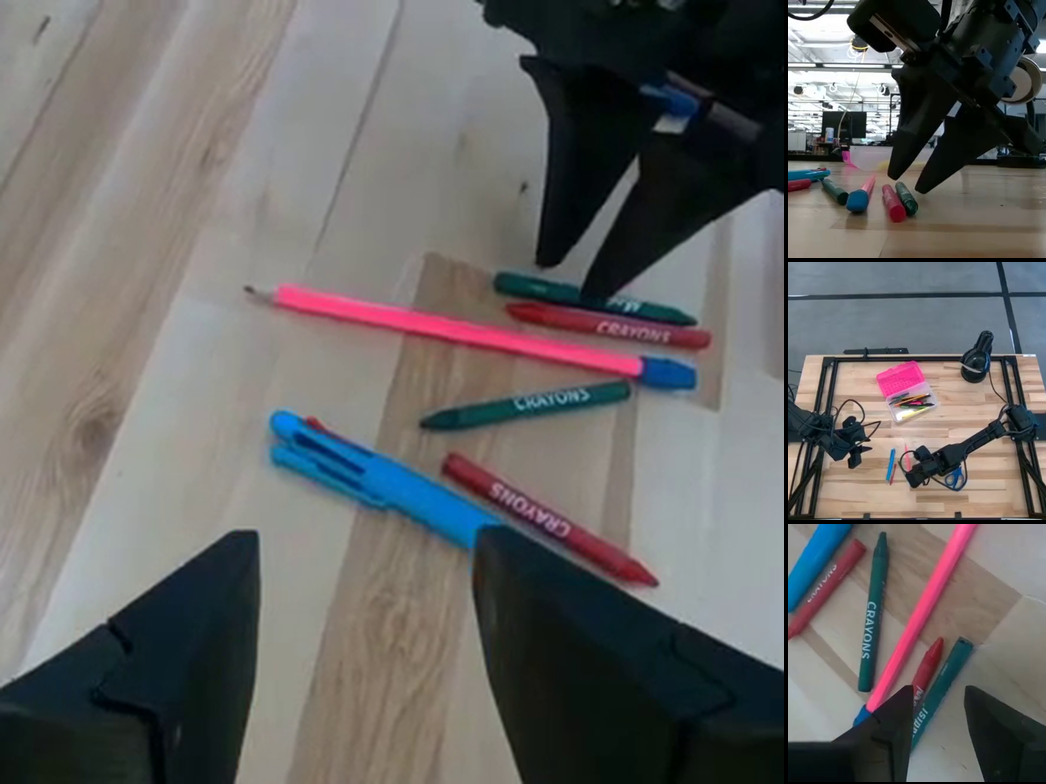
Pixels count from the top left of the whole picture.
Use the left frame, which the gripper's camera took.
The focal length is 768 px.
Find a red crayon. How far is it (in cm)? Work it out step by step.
Location: (546, 518)
Endpoints: (446, 463), (654, 585)
Size in pixels = sqrt((654 - 446)^2 + (585 - 463)^2) = 241 px
Actual size ≈ 8.8 cm
Distance = focal length * actual size / size in pixels = 768 * 8.8 / 241 = 28.0 cm
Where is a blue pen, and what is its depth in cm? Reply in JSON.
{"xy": [374, 480], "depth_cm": 26.4}
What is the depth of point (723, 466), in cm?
30.2
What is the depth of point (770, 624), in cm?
28.3
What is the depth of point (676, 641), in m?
0.07
